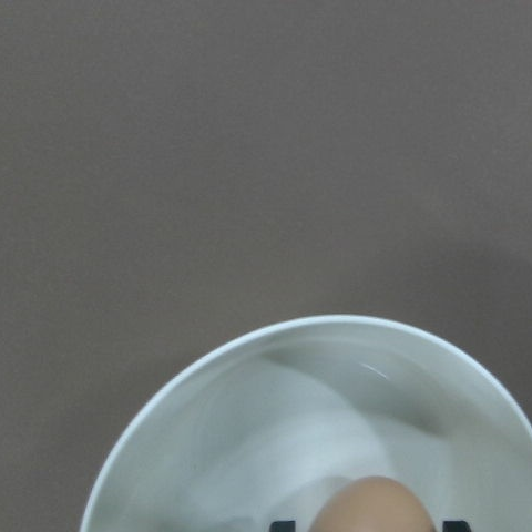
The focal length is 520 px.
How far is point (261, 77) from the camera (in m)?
0.166
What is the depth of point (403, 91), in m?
0.175
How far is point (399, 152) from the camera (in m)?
0.174
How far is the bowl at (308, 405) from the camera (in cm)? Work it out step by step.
Real size ≈ 11.6 cm
Opposite edges: (130, 423), (529, 423)
Apparent size = 529 - 130 = 399 px
Distance from the camera = focal length * real size / apparent size = 520 * 11.6 / 399 = 15.1 cm
